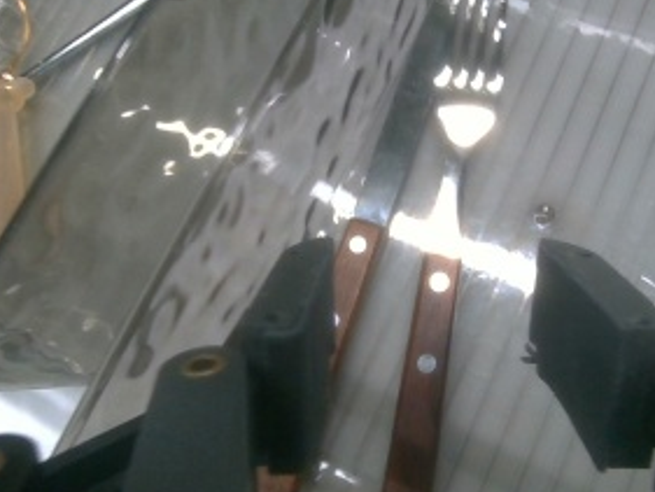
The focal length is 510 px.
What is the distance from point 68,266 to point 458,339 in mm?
122

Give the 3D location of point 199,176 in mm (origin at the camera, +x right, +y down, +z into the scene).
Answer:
(-45, -25, 190)

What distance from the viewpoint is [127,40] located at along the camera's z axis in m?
0.139

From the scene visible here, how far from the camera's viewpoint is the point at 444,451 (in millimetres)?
165

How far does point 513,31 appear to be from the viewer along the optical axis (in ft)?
0.631

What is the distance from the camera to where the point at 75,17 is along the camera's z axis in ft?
0.809

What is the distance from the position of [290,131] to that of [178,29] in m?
0.066

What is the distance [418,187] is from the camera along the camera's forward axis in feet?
0.618

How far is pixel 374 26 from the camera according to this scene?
0.690 feet

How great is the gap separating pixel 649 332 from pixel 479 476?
0.115 metres

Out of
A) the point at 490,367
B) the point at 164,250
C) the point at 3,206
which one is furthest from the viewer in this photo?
the point at 3,206

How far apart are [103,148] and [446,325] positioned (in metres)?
0.117

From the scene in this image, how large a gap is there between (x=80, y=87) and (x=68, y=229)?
0.116 m

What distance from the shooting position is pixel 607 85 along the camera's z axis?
178mm

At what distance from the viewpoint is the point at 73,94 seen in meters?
0.236

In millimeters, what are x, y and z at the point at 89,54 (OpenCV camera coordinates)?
(-105, -86, 239)

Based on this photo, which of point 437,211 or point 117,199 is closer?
point 117,199

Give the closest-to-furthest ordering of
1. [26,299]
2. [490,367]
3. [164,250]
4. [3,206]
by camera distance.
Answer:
1. [26,299]
2. [490,367]
3. [164,250]
4. [3,206]

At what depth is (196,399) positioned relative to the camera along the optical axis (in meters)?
0.065

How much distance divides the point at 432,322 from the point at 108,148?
0.369 feet

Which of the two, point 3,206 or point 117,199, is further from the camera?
point 3,206

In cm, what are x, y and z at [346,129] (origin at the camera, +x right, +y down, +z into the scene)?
(0.8, -4.6, 20.1)

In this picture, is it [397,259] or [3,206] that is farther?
[3,206]
